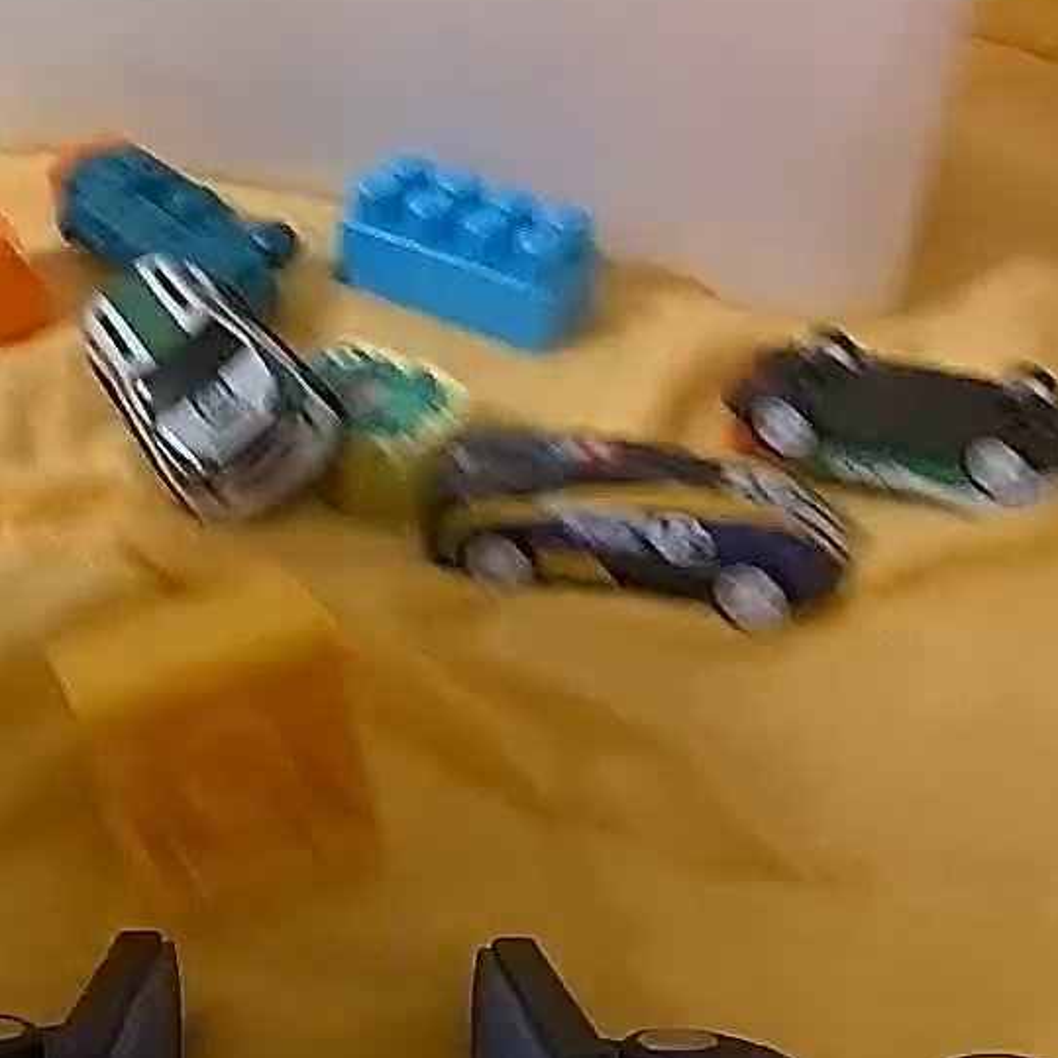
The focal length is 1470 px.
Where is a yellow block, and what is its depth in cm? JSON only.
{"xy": [218, 733], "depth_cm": 16.1}
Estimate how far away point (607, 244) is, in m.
0.286
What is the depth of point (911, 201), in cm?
26.1
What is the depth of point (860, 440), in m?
0.225
